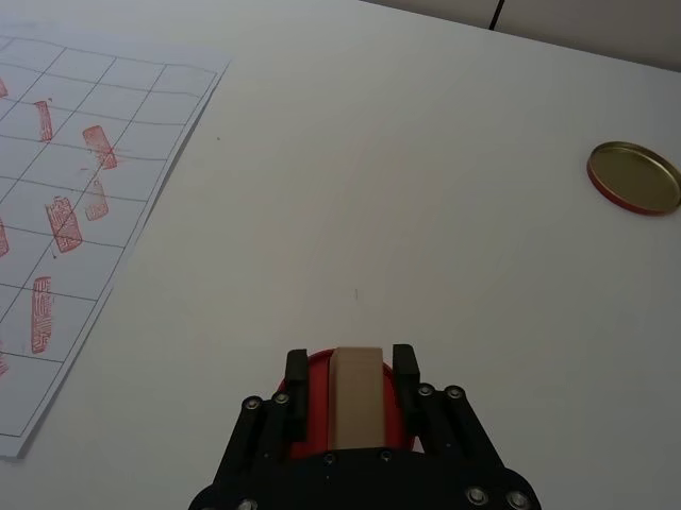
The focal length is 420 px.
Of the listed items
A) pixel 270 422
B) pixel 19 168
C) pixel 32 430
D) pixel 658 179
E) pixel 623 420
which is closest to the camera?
pixel 270 422

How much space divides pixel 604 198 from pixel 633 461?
6.50 inches

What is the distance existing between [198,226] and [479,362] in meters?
0.170

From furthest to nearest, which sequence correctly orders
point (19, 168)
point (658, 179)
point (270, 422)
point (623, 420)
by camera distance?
point (658, 179) → point (19, 168) → point (623, 420) → point (270, 422)

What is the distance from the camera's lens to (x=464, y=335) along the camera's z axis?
219 millimetres

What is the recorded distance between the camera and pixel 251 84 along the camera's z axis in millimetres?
306

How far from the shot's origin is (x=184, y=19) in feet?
1.106

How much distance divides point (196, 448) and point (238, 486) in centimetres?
8.4

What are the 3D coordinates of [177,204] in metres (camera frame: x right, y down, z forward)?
(-0.096, -0.030, 0.247)

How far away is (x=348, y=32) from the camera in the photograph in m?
0.346

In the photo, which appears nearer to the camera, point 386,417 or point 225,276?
point 386,417

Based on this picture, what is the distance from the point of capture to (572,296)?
238mm

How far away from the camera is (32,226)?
0.229 m

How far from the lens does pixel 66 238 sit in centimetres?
22.7

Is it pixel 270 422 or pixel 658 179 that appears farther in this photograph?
pixel 658 179

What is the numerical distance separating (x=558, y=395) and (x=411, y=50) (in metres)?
0.279

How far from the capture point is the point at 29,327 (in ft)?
0.656

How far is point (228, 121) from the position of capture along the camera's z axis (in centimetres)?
28.5

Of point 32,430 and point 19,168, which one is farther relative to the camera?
point 19,168

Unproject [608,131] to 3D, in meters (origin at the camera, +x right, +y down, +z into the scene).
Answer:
(0.203, -0.094, 0.314)

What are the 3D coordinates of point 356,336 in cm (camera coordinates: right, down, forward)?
(0.9, 4.1, 21.4)

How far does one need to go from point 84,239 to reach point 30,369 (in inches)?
2.83

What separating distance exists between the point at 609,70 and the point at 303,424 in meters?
0.384
